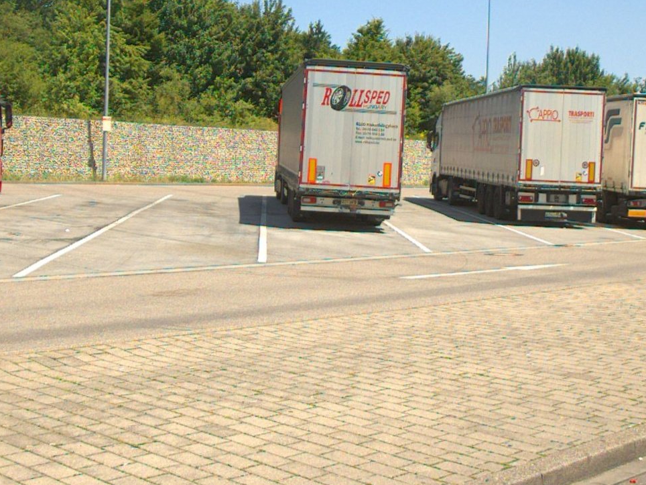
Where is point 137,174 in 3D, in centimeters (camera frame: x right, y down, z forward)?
(-856, -298, 4955)

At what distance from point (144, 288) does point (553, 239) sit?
50.3 feet

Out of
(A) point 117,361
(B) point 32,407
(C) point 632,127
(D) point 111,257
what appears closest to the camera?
(B) point 32,407

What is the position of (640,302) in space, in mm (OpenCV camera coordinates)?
(3595, 640, 12471)

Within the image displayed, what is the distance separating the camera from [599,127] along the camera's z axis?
32278 millimetres

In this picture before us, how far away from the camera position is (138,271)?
16.7 metres

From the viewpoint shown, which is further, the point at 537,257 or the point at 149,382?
the point at 537,257

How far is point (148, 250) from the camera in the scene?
1974cm

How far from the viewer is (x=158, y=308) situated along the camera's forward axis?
11.7 m

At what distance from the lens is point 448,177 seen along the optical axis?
147ft

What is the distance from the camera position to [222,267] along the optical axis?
17771 millimetres

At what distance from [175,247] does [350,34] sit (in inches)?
2035

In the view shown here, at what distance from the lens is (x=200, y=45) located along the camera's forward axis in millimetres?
56690

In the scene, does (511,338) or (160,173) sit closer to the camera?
(511,338)

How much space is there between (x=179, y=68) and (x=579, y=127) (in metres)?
28.3

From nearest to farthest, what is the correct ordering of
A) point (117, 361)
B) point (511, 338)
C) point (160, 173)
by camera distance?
point (117, 361), point (511, 338), point (160, 173)

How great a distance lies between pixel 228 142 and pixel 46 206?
78.9 ft

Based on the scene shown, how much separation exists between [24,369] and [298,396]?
6.32ft

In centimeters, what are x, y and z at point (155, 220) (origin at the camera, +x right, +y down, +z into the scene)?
(-420, -52, 2702)

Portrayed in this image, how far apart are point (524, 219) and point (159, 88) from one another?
84.3 feet

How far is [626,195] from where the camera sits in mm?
34992

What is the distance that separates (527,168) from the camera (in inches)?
1273
